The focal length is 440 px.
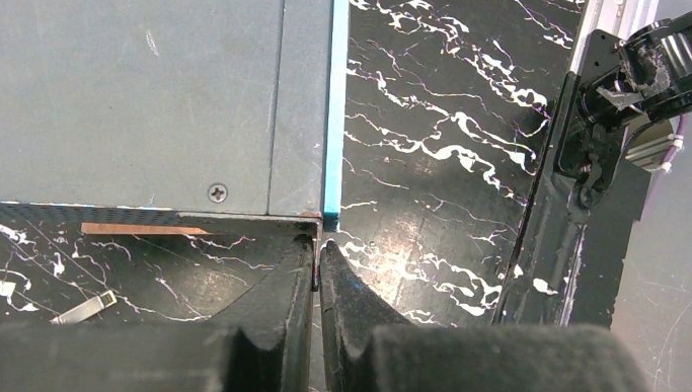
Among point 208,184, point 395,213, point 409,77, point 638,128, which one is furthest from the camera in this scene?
point 638,128

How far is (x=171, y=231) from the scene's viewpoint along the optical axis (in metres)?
0.41

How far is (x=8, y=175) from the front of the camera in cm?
11.6

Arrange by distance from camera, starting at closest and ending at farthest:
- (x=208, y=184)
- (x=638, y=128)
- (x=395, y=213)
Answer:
1. (x=208, y=184)
2. (x=395, y=213)
3. (x=638, y=128)

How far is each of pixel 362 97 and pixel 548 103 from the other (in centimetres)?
22.6

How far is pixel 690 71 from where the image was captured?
0.40 metres

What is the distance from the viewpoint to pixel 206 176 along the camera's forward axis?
121 mm

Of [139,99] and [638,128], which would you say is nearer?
[139,99]

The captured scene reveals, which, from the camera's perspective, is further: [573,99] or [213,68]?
[573,99]

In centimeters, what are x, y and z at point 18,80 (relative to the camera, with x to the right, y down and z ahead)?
(-9.6, -3.4, 12.2)

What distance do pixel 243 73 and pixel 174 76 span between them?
20 millimetres

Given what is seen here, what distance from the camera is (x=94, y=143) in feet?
0.39

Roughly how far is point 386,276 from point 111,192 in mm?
357

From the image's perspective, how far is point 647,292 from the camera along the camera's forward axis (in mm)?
500

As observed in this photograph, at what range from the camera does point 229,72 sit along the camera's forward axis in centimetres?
12.7

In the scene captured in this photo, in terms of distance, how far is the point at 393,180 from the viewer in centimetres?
47.2

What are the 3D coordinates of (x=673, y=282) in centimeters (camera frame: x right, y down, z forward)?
(36.8, 9.7, 50.9)

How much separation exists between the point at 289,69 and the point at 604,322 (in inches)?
19.33

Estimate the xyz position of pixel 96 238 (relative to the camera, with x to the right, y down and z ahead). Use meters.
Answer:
(-0.238, 0.040, 0.403)

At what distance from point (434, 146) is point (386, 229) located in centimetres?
10.9

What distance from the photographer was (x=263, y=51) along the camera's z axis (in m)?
0.13

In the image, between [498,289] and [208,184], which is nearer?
[208,184]
